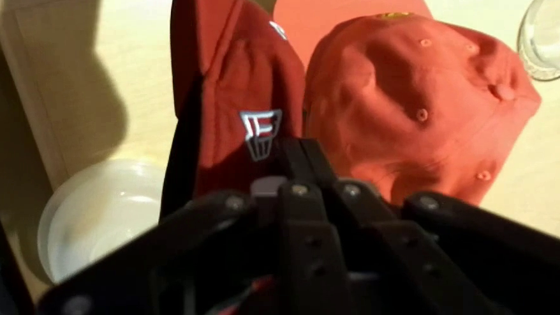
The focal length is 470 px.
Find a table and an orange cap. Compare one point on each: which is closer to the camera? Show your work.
Table: pixel (144, 47), depth: about 54.4 cm
Orange cap: pixel (399, 85), depth: about 34.8 cm
Comparison: 34.8 < 54.4
Answer: orange cap
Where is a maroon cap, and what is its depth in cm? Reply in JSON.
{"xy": [243, 75], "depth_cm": 17.6}
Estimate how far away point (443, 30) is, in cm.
35.9
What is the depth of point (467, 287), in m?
0.083
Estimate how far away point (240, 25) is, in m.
0.182
